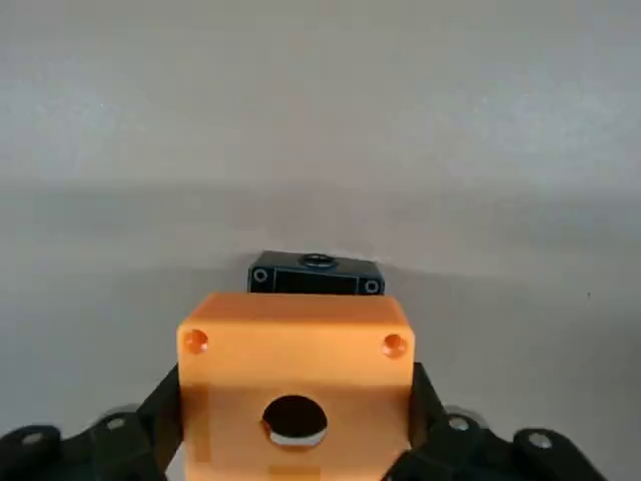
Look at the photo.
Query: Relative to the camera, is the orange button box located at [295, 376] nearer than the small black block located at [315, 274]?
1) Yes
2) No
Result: 1
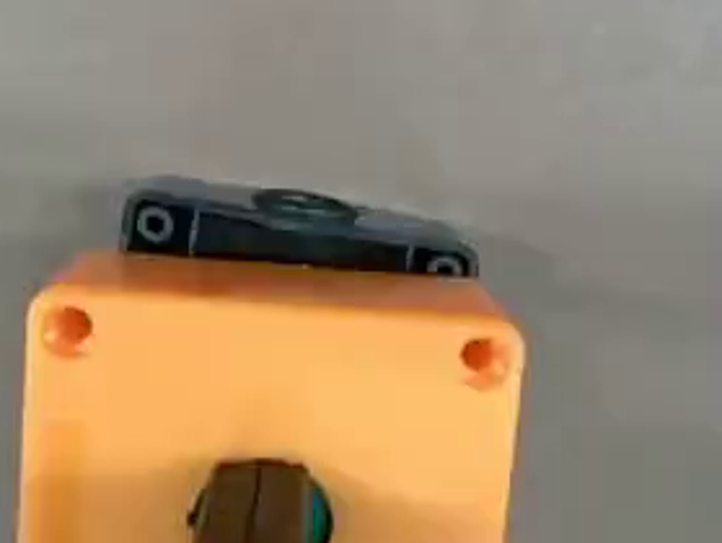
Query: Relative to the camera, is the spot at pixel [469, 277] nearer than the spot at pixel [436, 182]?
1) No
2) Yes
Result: 2
